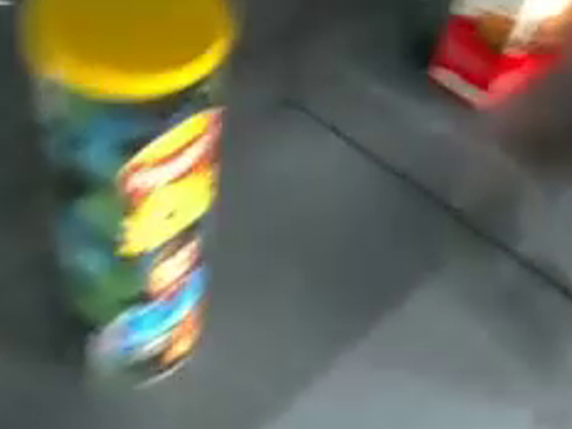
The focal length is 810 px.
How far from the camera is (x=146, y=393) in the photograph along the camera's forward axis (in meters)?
0.405

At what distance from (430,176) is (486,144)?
5.7 cm

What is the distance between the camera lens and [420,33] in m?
0.651

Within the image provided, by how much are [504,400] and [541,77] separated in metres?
0.302

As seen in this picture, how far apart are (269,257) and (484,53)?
8.99 inches

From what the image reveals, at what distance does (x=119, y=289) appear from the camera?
1.139 feet

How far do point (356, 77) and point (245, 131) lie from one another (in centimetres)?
10.3

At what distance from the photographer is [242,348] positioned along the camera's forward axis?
0.434 metres

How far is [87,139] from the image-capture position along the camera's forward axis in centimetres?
28.9

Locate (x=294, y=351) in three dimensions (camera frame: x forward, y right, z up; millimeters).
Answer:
(440, 4, -75)

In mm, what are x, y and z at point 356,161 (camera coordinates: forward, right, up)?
(555, 45, 34)

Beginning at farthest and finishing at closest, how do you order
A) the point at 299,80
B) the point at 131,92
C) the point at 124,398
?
the point at 299,80 → the point at 124,398 → the point at 131,92

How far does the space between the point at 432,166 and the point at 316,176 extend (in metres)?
0.083

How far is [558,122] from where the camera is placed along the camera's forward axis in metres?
0.617

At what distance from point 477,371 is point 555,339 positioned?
0.058 m

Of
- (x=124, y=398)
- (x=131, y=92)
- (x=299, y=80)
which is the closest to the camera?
(x=131, y=92)

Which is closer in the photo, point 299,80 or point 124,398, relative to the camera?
point 124,398

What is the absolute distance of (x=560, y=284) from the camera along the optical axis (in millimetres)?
511

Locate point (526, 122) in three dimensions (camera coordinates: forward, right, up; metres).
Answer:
(0.611, 0.171, 0.064)

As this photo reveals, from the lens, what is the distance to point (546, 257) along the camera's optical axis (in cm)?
52.4

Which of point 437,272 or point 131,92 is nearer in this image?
point 131,92

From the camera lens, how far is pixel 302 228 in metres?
0.503
